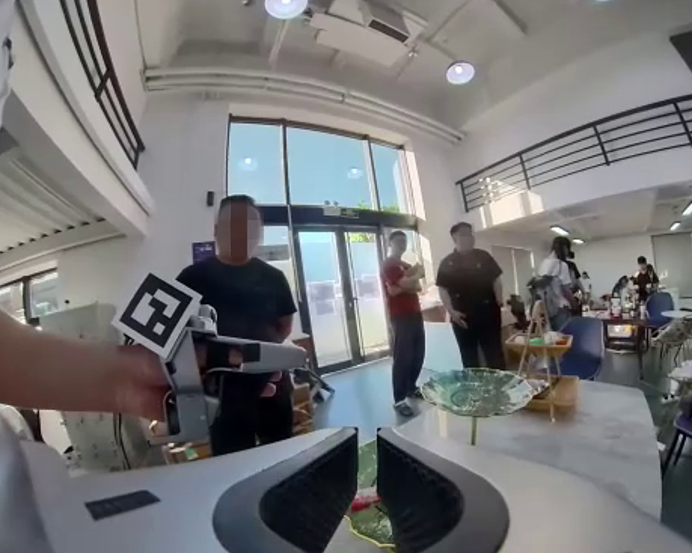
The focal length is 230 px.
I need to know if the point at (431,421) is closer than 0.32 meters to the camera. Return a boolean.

false

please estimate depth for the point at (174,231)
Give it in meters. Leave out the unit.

2.50

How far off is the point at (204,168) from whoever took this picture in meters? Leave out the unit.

2.75

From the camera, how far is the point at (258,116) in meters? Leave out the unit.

3.35

